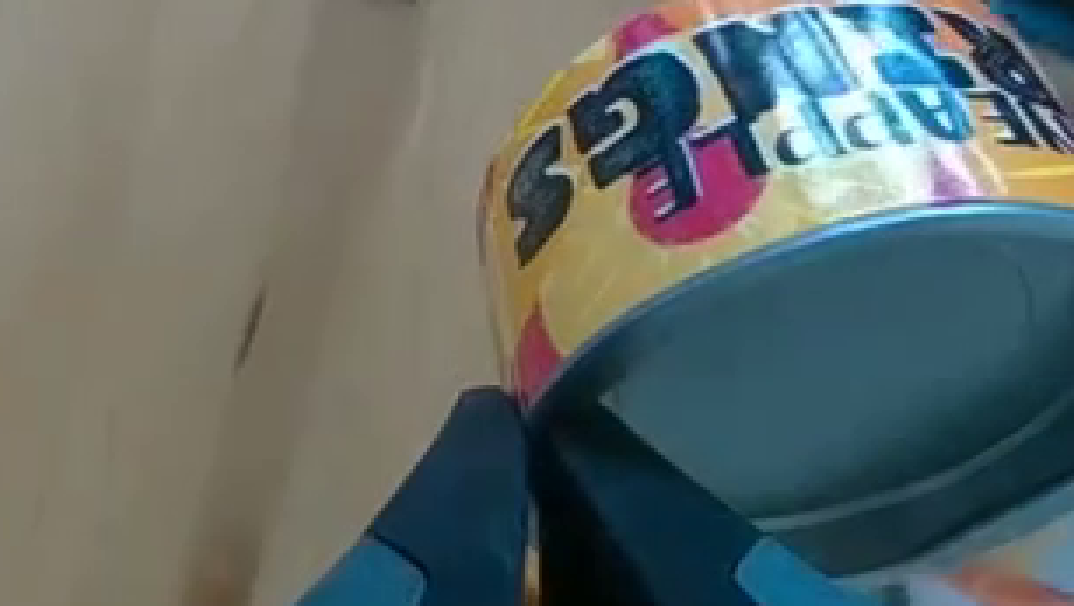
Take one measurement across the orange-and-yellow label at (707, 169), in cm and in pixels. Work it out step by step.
Actual size ≈ 5.6 cm
Opposite edges: (484, 233), (1043, 75)
Size in pixels = √((1043 - 484)² + (233 - 75)²) = 581 px
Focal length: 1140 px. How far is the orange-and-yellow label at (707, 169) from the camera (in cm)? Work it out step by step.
Distance = focal length × actual size / size in pixels = 1140 × 5.6 / 581 = 11.0 cm
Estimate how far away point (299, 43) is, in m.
0.370
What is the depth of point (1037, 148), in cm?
9.8
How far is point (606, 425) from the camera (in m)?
0.094
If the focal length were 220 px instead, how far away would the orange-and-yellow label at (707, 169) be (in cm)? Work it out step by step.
Distance = focal length × actual size / size in pixels = 220 × 5.6 / 581 = 2.1 cm
